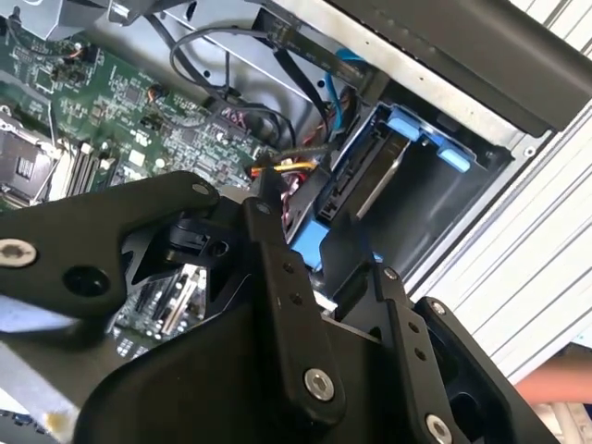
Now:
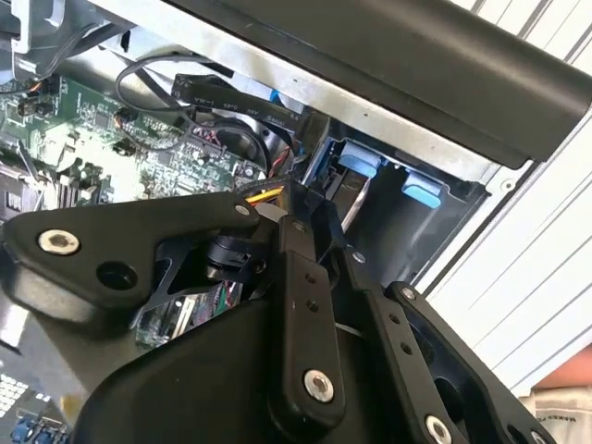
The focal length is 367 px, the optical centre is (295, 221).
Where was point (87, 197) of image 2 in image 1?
[106, 167]
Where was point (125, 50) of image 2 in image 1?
[188, 19]
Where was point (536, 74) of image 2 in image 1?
[559, 58]
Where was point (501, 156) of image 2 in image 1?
[527, 125]
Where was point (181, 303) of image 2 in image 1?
[182, 285]
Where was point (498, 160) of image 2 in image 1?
[523, 128]
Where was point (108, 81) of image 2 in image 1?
[144, 58]
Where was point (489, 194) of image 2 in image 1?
[513, 159]
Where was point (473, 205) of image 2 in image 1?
[495, 172]
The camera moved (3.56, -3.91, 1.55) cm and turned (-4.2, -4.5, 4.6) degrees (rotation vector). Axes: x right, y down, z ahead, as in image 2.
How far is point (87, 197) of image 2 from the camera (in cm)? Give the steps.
In image 1: (106, 167)
Lens distortion: small
Without the rotation = (106, 167) rotated by (4.2, 4.5, -4.6) degrees = (135, 156)
Parallax in x = 135 - 87 = 48 px
Pixels from centre = 135 - 295 = -160 px
Depth = (focal length · move right - pixels from centre · move ahead) / parallax = (367 · 3.56 - (-160) · 1.55) / 48 = (1306.52 - (-248)) / 48 = 1554.52 / 48 = 32.4 cm
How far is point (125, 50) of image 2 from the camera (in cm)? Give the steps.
In image 1: (188, 19)
Lens distortion: small
Without the rotation = (188, 19) rotated by (4.2, 4.5, -4.6) degrees = (198, -4)
Parallax in x = 198 - 125 = 73 px
Pixels from centre = 198 - 295 = -97 px
Depth = (focal length · move right - pixels from centre · move ahead) / parallax = (367 · 3.56 - (-97) · 1.55) / 73 = (1306.52 - (-150.35)) / 73 = 1456.87 / 73 = 20.0 cm
